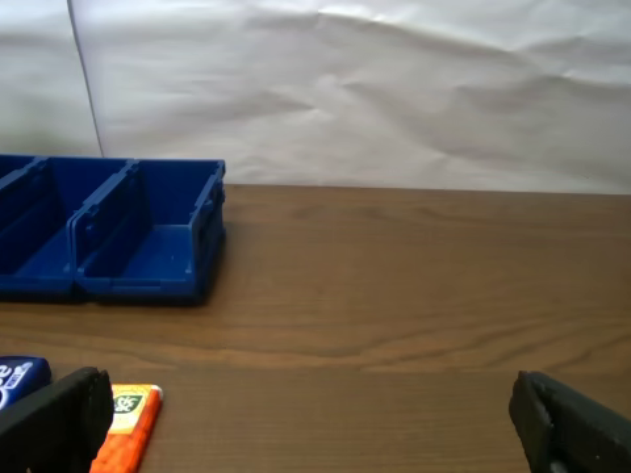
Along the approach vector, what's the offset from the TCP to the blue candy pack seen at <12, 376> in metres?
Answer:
0.122 m
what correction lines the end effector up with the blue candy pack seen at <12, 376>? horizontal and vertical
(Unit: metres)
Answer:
0.196 m to the left, 0.131 m down
